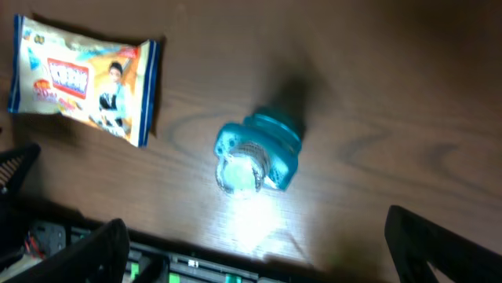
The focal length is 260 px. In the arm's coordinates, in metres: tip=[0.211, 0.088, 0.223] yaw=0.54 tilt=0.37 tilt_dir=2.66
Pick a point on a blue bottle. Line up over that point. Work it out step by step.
Blue bottle: at (259, 144)
Spot straight below the gripper: (275, 171)
Offset right in the image ≈ -0.013 m
Offset up in the image ≈ 0.022 m
Image right, in the arm's axes = (cos(yaw), sin(yaw)) = (cos(0.54), sin(0.54)) = (0.858, 0.514)
Image up, in the arm's axes = (-sin(yaw), cos(yaw)) = (-0.514, 0.858)
Move = offset right × image right + offset up × image up = -0.013 × (0.858, 0.514) + 0.022 × (-0.514, 0.858) = (-0.022, 0.012) m
Goal = tip + move = (0.211, 0.088) + (-0.022, 0.012) = (0.189, 0.100) m
Length of the move = √((-0.022)² + 0.012²) = 0.025 m
Already lined up (within 0.02 m)? 0.025 ≥ 0.02, so no
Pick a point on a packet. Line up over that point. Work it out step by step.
Packet: at (84, 77)
Spot straight below the gripper: (275, 171)
Offset right in the image ≈ -0.250 m
Offset up in the image ≈ 0.086 m
Image right, in the arm's axes = (cos(yaw), sin(yaw)) = (cos(0.54), sin(0.54)) = (0.858, 0.514)
Image up, in the arm's axes = (-sin(yaw), cos(yaw)) = (-0.514, 0.858)
Move = offset right × image right + offset up × image up = -0.250 × (0.858, 0.514) + 0.086 × (-0.514, 0.858) = (-0.259, -0.055) m
Goal = tip + move = (0.211, 0.088) + (-0.259, -0.055) = (-0.048, 0.033) m
Length of the move = √((-0.259)² + (-0.055)²) = 0.265 m
Already lined up (within 0.02 m)? 0.265 ≥ 0.02, so no
